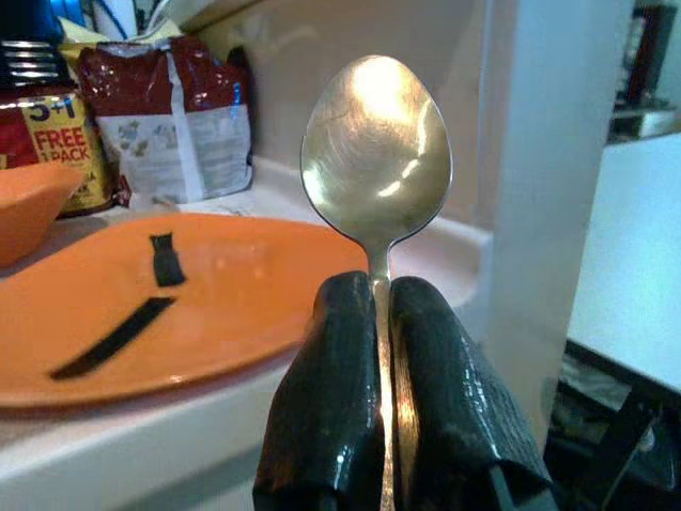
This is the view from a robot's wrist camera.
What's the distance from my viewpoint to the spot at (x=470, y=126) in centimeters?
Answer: Looks like 24.1 centimeters.
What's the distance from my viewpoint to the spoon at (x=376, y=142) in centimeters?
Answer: Looks like 12.2 centimeters.
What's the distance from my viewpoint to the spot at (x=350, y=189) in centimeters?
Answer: Looks like 12.2 centimeters.
